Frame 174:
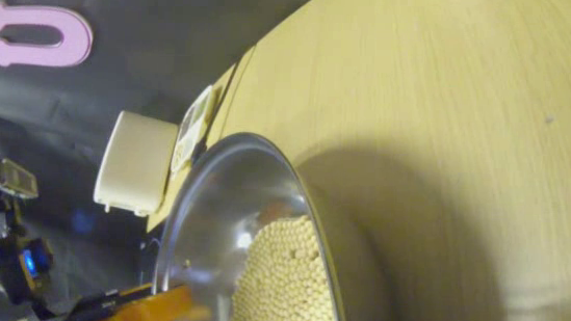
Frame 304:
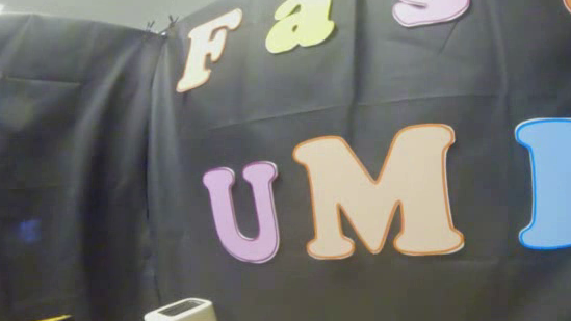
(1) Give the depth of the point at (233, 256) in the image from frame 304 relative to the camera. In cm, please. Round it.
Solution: 93 cm
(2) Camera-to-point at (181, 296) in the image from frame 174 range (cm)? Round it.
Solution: 30 cm
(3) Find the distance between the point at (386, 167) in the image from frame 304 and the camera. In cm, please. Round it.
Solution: 68 cm
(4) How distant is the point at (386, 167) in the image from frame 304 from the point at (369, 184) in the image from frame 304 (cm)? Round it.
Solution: 6 cm
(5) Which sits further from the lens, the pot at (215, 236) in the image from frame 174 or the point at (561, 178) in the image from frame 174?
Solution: the pot at (215, 236) in the image from frame 174
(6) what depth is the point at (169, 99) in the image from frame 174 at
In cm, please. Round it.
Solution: 72 cm
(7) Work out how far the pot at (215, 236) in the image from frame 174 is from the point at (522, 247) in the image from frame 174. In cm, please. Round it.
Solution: 26 cm
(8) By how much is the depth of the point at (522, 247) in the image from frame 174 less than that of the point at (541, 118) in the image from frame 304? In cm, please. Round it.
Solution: 40 cm
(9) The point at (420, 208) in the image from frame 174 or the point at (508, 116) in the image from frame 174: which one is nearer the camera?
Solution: the point at (508, 116) in the image from frame 174
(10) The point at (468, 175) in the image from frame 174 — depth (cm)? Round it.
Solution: 15 cm
